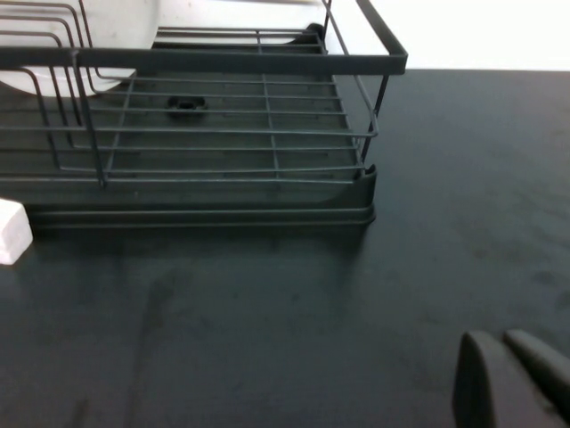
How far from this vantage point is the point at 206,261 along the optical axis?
0.378 meters

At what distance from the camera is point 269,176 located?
446mm

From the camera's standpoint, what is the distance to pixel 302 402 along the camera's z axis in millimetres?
309

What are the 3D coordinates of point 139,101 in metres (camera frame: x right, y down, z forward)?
(-0.143, -0.124, 0.541)

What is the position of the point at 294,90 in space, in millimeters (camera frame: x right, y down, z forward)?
(13, -147, 585)

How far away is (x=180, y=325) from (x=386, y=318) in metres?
0.133

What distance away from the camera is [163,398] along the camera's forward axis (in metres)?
0.302

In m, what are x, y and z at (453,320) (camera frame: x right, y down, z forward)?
(0.114, 0.063, 0.362)

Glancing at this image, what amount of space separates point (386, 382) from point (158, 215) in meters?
0.202

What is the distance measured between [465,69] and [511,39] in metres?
0.105

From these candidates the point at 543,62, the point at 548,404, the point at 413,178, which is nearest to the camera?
the point at 548,404

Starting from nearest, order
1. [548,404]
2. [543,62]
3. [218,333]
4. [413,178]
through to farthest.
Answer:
[548,404] → [218,333] → [413,178] → [543,62]

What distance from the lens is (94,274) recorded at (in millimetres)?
361

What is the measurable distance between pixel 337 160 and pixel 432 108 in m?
0.180

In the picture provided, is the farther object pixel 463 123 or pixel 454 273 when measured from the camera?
pixel 463 123

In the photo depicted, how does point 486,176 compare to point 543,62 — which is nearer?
point 486,176

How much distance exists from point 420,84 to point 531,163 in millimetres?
174

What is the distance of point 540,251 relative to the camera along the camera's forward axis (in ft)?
1.377

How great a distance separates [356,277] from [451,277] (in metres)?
0.069

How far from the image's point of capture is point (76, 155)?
44.5 centimetres

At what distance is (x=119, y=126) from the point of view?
1.591 feet

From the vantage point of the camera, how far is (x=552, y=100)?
623mm

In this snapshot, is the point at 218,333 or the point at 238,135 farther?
the point at 238,135
